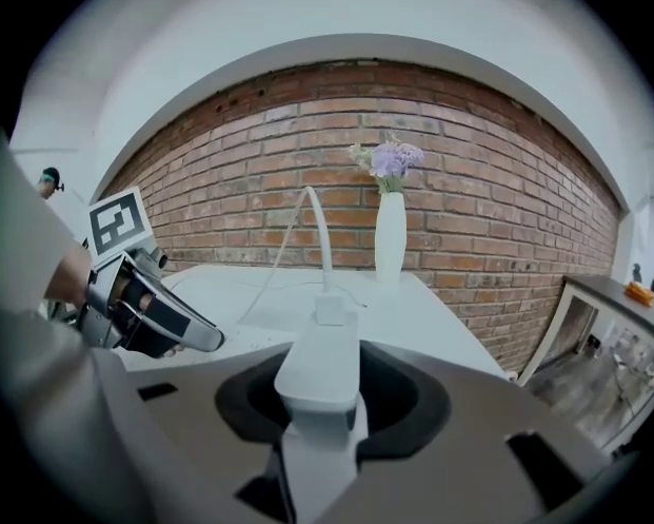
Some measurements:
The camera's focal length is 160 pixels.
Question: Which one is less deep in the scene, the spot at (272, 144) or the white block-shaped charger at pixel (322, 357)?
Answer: It looks like the white block-shaped charger at pixel (322, 357) is nearer.

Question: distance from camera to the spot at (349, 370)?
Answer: 6.6 cm, roughly.

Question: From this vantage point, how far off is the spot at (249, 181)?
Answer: Somewhere near 46.8 cm.

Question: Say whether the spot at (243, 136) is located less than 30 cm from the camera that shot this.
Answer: No

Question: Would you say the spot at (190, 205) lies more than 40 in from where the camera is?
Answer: No

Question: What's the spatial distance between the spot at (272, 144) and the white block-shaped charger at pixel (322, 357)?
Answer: My estimate is 57.4 cm.

